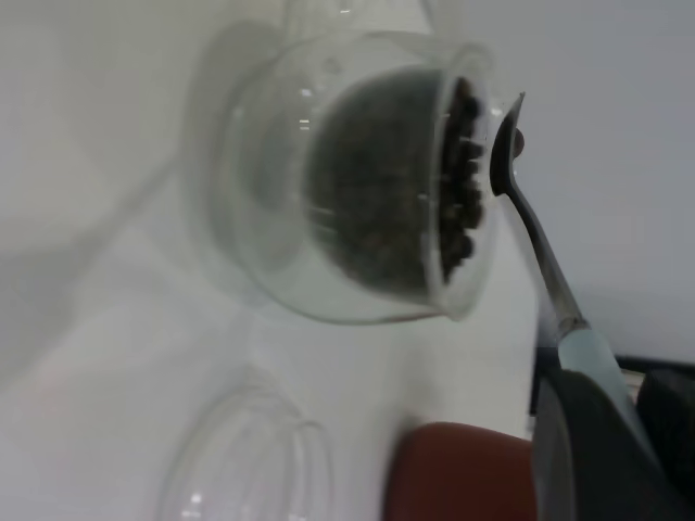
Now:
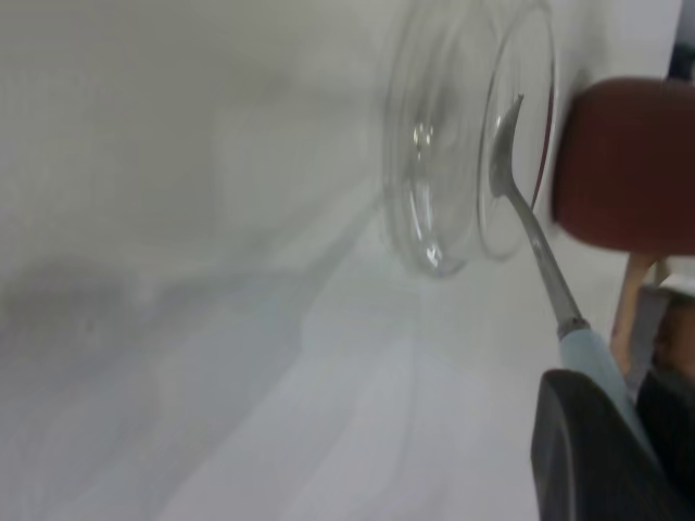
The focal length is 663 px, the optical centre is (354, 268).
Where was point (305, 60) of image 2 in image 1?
[75, 489]
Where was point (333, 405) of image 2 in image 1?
out of view
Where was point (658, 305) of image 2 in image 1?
out of view
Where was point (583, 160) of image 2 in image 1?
[410, 497]
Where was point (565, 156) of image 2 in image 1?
[395, 492]
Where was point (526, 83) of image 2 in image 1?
[342, 438]
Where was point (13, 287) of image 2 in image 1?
out of view
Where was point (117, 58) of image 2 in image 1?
out of view
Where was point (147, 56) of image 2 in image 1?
out of view
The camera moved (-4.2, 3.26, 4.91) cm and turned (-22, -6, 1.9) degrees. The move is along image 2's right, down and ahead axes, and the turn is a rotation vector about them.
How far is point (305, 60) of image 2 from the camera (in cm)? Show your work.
Match in image 1: (75, 489)
Lens distortion: small
With the camera's turn undone = (75, 489) rotated by (22, 6, -1.9) degrees = (169, 231)
Parallax in y = 231 - 60 = 171 px
Pixels from centre = 231 - 268 = -37 px
Depth = (focal length · move down - pixels from centre · move ahead) / parallax = (663 · 3.26 - (-37) · 4.91) / 171 = (2161.38 - (-181.67)) / 171 = 2343.05 / 171 = 13.7 cm
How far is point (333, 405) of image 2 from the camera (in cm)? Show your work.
Match in image 1: out of view, so can't triangulate
Depth by eye ≈ 18.5 cm
